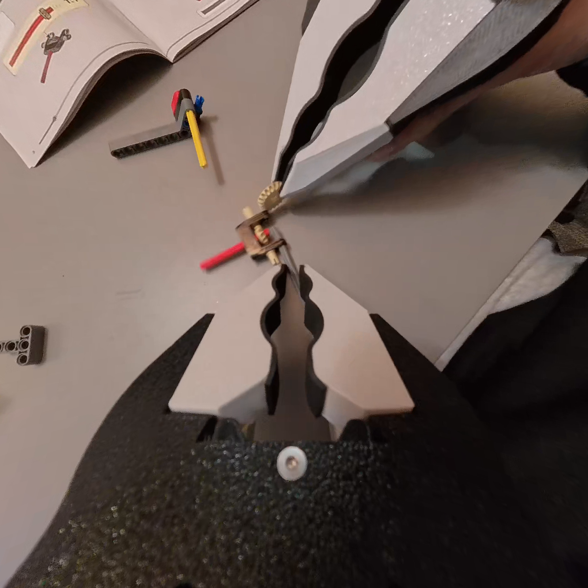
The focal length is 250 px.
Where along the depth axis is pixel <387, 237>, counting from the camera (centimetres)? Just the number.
15.6

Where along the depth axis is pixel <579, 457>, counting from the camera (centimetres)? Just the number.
10.0

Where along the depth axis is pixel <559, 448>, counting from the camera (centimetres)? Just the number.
10.5

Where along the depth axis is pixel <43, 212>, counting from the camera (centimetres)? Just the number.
16.7

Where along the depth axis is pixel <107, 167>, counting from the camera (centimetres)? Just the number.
17.2

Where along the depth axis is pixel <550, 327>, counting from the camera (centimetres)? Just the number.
14.1

